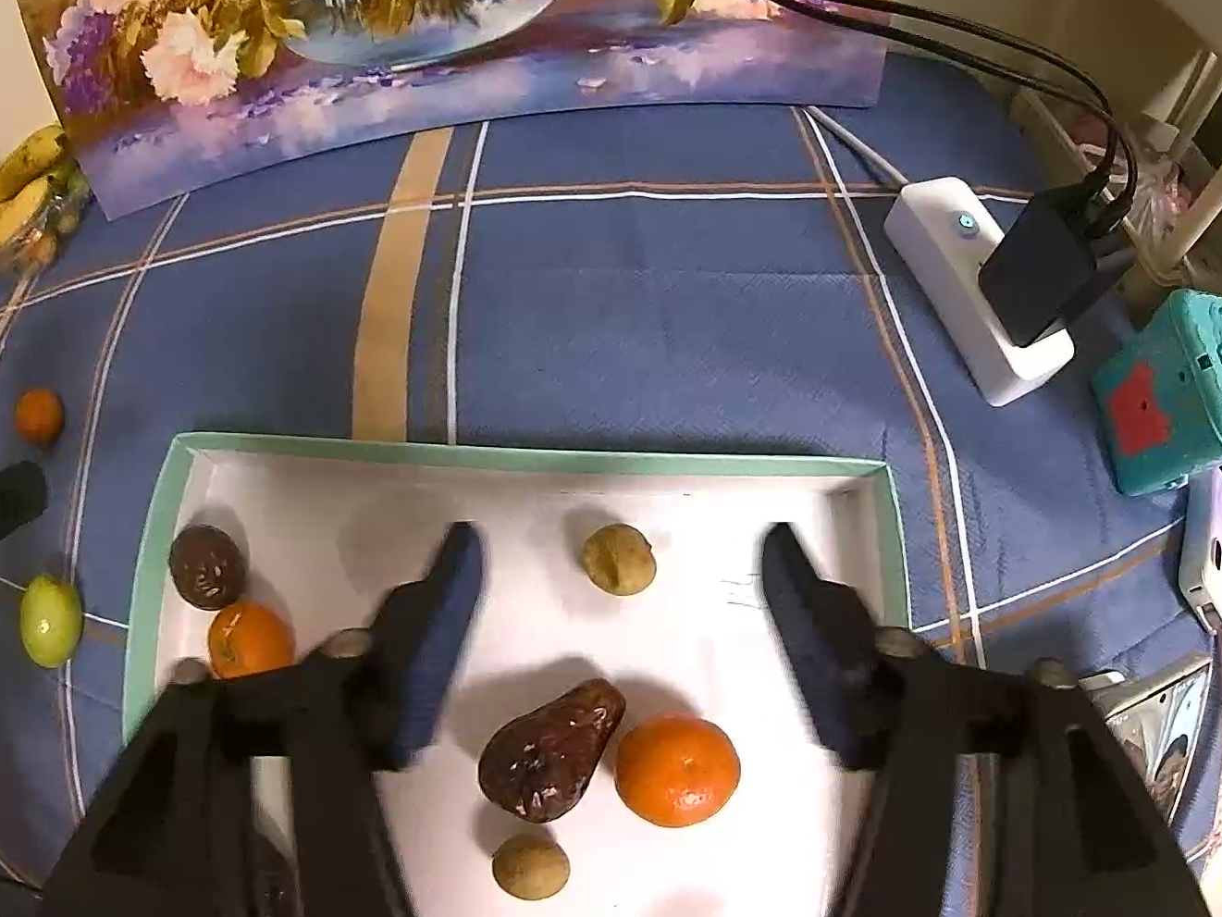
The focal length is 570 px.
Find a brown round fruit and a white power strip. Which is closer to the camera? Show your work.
Brown round fruit: at (617, 555), depth ≈ 17.6 cm
White power strip: at (941, 229), depth ≈ 23.3 cm
Compare the depths: 17.6 < 23.3
Closer to the camera: brown round fruit
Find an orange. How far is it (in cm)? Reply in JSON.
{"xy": [678, 769], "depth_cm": 13.6}
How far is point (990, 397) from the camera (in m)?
0.22
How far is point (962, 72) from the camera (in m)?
0.36
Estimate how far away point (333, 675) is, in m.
0.07
